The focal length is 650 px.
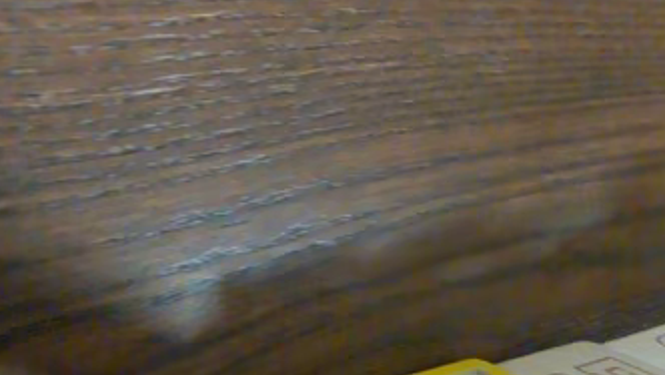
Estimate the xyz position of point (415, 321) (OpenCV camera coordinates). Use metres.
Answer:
(0.014, 0.023, 0.110)

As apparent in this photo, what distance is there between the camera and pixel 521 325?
0.414ft

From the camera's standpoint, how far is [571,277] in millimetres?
133

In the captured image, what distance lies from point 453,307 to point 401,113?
37 mm

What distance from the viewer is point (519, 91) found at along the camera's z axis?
0.119 m

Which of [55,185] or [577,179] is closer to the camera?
[55,185]

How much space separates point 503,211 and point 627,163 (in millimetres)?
39

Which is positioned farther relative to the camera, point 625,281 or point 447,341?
point 625,281

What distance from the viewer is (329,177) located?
98 mm

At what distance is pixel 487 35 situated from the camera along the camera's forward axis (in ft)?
0.371

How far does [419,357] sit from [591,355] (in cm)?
3.4

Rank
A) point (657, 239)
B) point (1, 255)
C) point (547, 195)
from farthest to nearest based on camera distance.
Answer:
point (657, 239)
point (547, 195)
point (1, 255)

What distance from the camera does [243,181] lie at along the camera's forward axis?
0.297 feet

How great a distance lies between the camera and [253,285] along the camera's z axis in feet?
0.304

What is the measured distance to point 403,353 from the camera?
0.110 m

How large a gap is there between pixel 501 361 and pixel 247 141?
6.9 cm

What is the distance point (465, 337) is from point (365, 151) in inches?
1.64

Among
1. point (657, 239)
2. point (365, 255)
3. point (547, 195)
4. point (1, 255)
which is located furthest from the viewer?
point (657, 239)

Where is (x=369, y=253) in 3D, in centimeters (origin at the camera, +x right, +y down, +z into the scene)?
(0.6, 1.1, 10.4)

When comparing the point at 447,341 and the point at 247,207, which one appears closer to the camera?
the point at 247,207

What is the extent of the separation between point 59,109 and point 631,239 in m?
0.121

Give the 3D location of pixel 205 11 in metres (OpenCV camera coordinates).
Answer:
(-0.016, -0.022, 0.086)

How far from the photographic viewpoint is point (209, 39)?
0.086m
